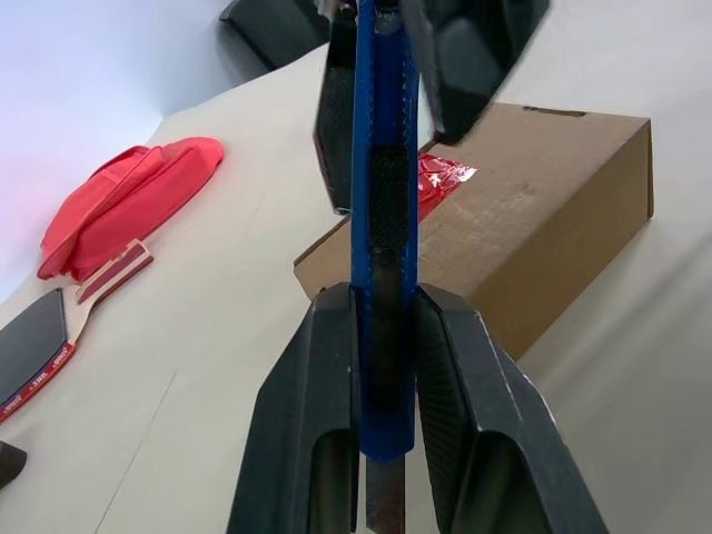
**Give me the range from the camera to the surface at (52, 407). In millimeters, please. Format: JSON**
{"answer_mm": 375}

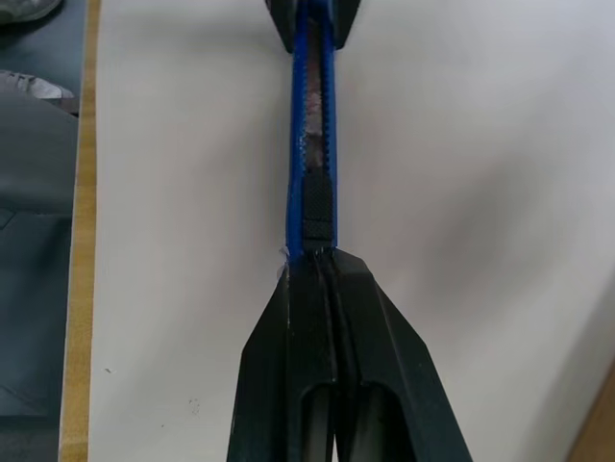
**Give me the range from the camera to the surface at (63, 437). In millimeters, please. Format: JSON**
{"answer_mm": 105}

